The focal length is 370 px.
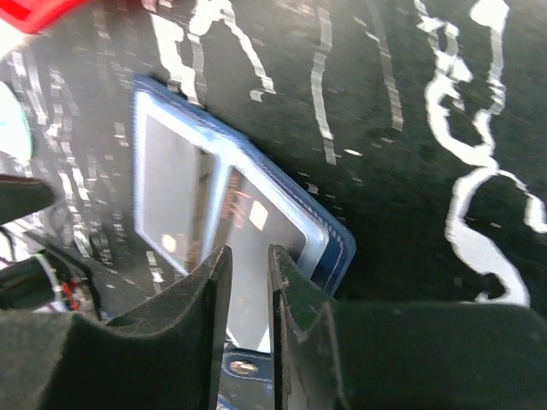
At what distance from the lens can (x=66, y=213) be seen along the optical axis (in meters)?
0.369

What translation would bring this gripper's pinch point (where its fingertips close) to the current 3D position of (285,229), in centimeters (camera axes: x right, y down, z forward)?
(1.5, -0.9, 0.2)

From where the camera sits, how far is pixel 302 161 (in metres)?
0.154

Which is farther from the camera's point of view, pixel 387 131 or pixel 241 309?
pixel 241 309

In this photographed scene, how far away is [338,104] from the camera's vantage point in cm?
13.5

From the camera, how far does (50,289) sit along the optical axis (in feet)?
1.398

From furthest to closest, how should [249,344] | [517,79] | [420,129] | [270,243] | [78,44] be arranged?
[78,44], [249,344], [270,243], [420,129], [517,79]

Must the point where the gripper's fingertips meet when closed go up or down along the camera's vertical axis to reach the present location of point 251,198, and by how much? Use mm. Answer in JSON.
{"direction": "up", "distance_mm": 22}

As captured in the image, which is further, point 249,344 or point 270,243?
point 249,344

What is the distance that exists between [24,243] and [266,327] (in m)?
0.486

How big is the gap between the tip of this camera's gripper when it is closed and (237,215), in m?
0.029

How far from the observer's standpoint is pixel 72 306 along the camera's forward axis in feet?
1.473

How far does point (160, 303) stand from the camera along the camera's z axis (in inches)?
3.34

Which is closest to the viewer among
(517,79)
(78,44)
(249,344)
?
(517,79)

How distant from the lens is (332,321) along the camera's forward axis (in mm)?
40

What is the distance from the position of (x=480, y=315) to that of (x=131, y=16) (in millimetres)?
217

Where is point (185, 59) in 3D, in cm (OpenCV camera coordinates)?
(-4.2, -7.1, 17.9)

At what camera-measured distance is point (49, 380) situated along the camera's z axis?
0.033 m

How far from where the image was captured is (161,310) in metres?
0.080

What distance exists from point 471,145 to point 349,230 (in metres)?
0.056

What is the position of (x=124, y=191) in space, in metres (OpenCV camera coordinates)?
(-0.109, -0.010, 0.267)

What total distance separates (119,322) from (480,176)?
4.19 inches

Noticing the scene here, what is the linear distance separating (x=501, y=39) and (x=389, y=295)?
0.311 feet

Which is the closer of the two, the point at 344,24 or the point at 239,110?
the point at 344,24

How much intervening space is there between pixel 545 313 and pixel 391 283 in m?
0.049

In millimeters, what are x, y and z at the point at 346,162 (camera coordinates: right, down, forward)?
(28, -16, 141)

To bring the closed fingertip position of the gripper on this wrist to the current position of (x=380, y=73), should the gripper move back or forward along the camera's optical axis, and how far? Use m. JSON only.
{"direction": "back", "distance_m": 0.027}
